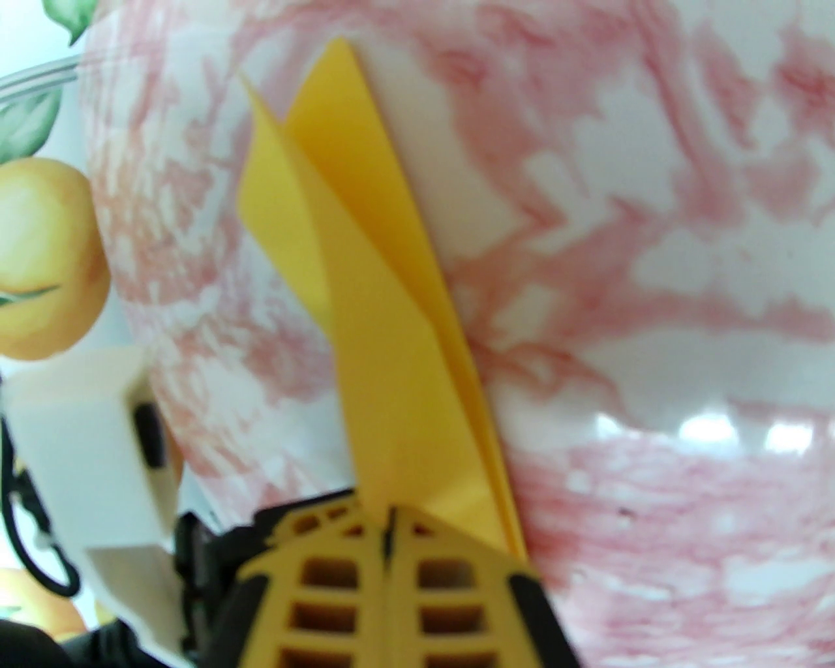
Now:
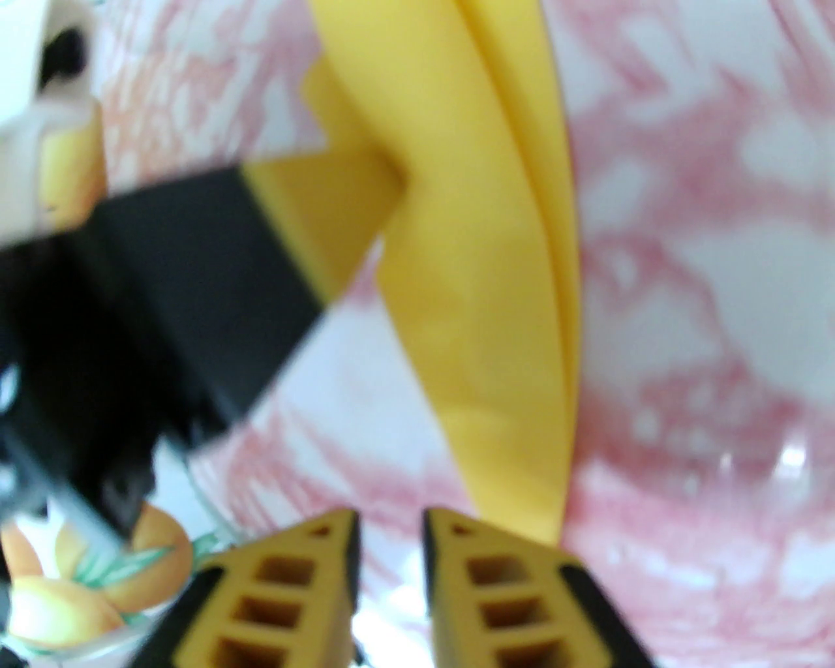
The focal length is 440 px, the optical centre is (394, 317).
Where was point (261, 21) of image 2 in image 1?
[225, 138]
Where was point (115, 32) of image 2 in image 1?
[93, 109]
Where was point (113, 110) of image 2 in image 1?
[102, 191]
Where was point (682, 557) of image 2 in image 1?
[633, 577]
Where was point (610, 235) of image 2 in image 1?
[526, 344]
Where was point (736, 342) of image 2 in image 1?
[641, 421]
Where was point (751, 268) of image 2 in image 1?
[647, 364]
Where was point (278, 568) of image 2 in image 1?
on the gripper
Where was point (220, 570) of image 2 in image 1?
on the gripper
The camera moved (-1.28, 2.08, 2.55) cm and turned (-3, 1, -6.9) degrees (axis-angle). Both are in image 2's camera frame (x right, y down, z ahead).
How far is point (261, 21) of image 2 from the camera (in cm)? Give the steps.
Match in image 1: (225, 138)
Lens distortion: too large to triangulate
Depth ≈ 12.7 cm
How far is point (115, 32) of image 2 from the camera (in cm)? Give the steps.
Match in image 1: (93, 109)
Lens distortion: too large to triangulate
Depth ≈ 28.9 cm
